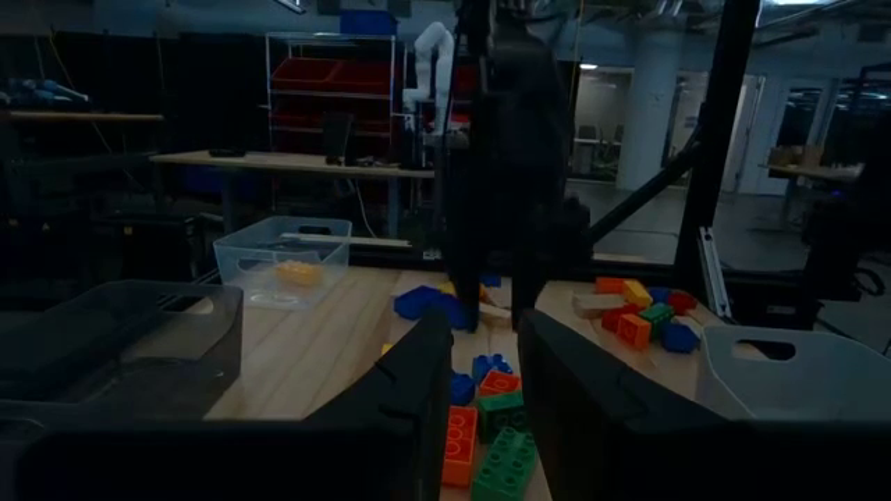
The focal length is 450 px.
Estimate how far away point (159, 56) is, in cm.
325.3
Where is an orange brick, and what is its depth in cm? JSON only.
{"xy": [635, 327], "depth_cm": 54.8}
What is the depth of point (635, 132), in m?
4.109
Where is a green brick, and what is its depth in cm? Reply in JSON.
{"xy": [508, 465], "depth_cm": 31.8}
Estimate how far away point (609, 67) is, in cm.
403.1
